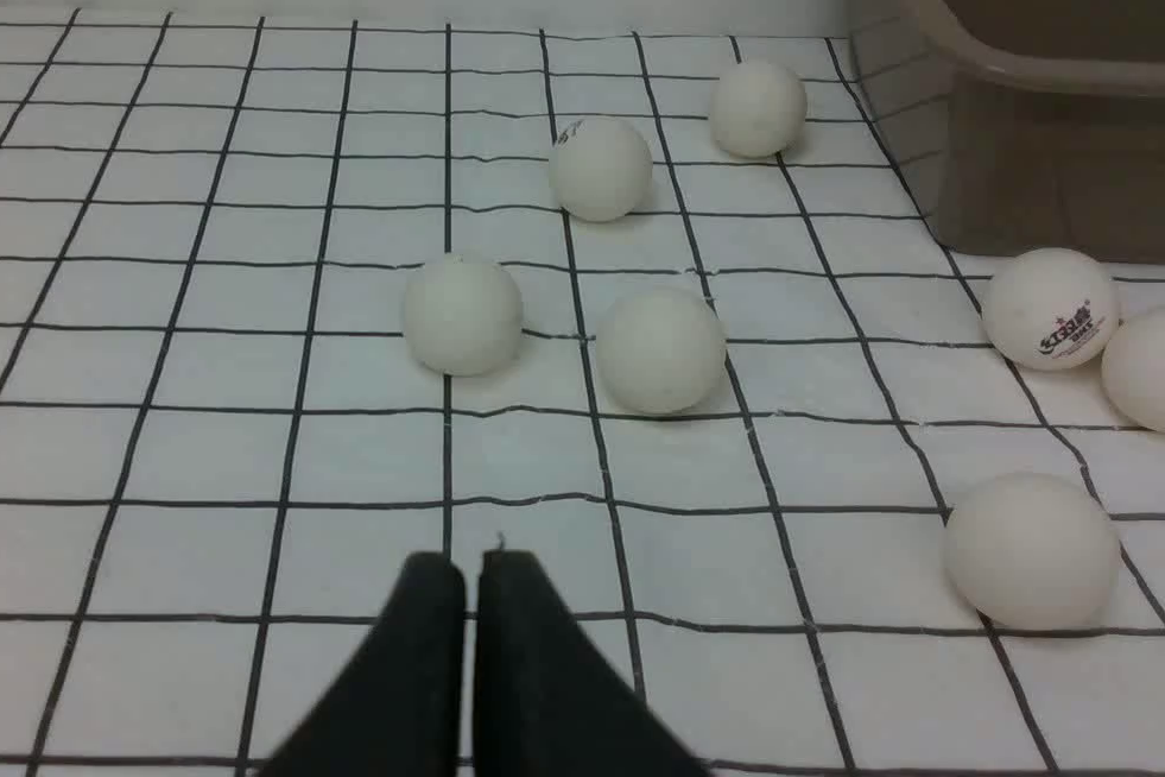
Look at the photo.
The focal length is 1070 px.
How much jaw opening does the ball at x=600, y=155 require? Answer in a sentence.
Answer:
The ball at x=600, y=155 is approximately 3.9 cm in width.
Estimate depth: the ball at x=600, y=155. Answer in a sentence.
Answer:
The estimated depth of the ball at x=600, y=155 from the camera is 40.3 cm.
